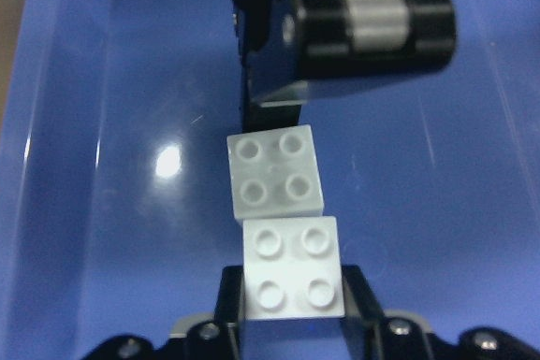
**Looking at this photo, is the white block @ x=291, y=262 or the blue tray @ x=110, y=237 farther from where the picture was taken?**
The blue tray is deeper.

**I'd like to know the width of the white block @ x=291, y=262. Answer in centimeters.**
Best guess: 3cm.

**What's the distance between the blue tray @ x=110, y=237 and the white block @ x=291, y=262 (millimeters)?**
Roughly 76mm in a straight line.

